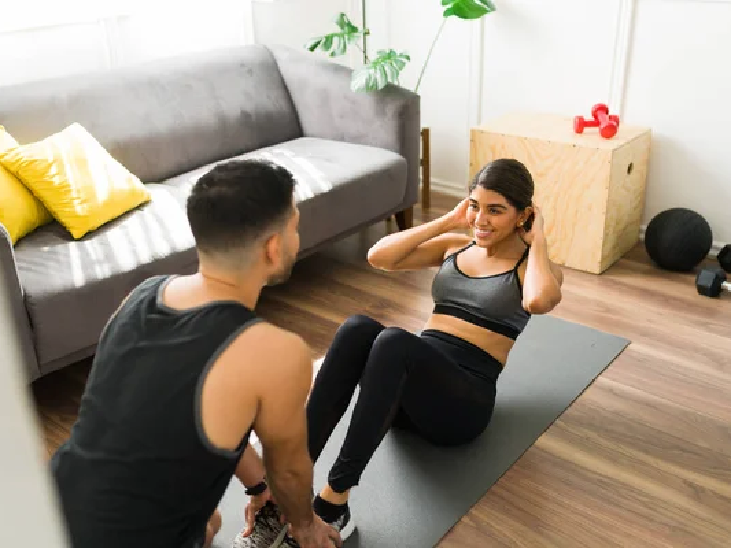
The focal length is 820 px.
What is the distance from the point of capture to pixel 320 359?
9.08ft

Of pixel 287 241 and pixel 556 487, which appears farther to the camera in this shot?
pixel 556 487

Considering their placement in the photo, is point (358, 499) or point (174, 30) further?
point (174, 30)

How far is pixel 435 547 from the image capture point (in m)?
1.97

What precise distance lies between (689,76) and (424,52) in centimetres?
129

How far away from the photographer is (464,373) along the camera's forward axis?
2.03 meters

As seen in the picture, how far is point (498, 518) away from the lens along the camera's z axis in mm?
2053

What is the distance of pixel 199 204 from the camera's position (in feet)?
4.78

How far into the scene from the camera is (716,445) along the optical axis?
2.30 metres

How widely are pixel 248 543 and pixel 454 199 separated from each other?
260cm

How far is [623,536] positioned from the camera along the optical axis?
1.99m

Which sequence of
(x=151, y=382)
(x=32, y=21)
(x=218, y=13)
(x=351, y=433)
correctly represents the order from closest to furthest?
(x=151, y=382), (x=351, y=433), (x=32, y=21), (x=218, y=13)

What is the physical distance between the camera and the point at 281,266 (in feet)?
4.98

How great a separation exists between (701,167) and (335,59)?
1877 millimetres

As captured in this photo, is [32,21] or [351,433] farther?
[32,21]

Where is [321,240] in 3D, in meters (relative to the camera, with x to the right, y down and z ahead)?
(-0.17, -0.13, 3.16)

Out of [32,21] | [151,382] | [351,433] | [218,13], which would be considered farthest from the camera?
[218,13]

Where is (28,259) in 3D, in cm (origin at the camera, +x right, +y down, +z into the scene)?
(-103, -4, 249)

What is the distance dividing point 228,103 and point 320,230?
74 cm

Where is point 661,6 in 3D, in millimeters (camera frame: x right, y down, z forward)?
(1164, -1053, 3231)

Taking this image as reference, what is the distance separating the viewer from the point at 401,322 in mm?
2991

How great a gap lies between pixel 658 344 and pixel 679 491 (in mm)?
780

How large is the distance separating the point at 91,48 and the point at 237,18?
0.75m
